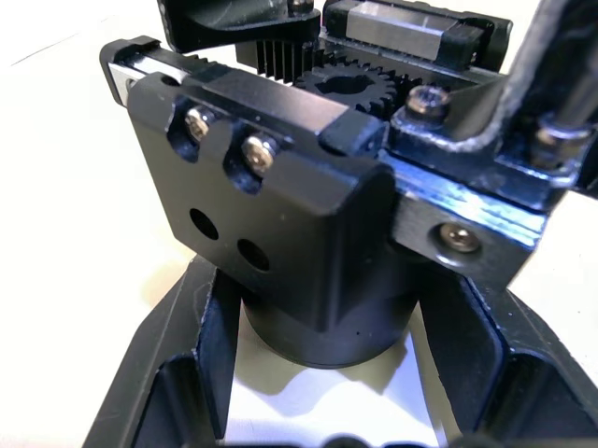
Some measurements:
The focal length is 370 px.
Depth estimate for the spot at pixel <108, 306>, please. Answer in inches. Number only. 3.9
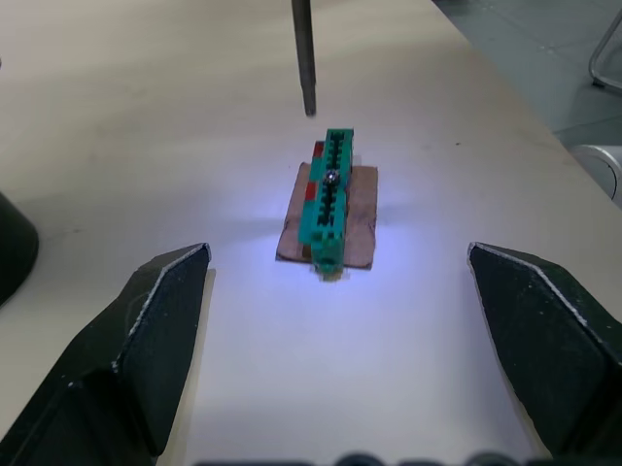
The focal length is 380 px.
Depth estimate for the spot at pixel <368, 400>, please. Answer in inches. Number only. 3.3
